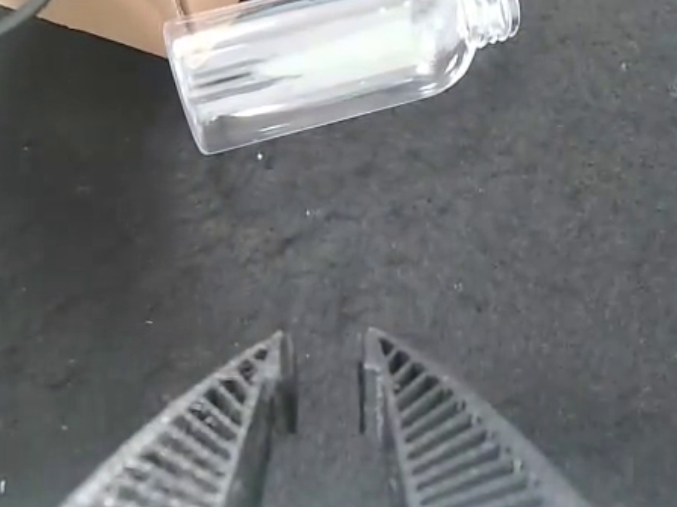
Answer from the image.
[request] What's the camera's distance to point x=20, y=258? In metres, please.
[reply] Approximately 0.221 metres
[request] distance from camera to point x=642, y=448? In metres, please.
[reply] Approximately 0.189 metres
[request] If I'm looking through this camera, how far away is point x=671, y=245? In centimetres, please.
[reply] Approximately 21.2 centimetres
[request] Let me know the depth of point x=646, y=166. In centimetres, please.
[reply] Approximately 22.4 centimetres
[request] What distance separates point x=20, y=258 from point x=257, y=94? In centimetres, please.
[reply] Approximately 9.2 centimetres
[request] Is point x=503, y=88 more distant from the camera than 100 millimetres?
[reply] Yes
